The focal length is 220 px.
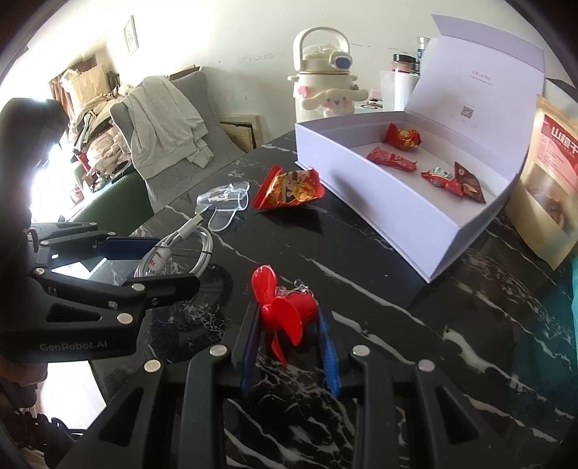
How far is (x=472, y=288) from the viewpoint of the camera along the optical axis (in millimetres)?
139

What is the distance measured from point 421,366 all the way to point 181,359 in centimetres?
14.8

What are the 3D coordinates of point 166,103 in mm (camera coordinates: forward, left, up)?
(638, 475, 575)

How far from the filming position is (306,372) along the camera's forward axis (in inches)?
4.83

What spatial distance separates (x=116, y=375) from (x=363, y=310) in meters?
0.205

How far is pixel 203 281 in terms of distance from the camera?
0.176 metres

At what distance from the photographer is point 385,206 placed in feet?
0.553

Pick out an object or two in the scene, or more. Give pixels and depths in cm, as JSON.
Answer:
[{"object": "red fan", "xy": [285, 310], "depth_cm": 10.3}, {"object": "black marble table", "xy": [397, 289], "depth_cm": 15.2}]

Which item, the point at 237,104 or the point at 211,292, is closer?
the point at 211,292

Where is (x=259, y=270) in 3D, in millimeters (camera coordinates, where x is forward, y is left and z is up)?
(121, 16, -11)

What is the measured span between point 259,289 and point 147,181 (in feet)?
2.665

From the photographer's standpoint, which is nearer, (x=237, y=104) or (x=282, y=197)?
(x=282, y=197)

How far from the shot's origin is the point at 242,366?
0.072 m

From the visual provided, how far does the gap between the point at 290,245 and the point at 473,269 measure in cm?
17.4

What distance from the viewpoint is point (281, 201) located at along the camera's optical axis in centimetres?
20.9

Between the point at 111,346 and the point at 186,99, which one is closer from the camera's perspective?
the point at 111,346

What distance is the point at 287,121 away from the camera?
29.44 inches

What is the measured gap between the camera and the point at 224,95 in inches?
33.00
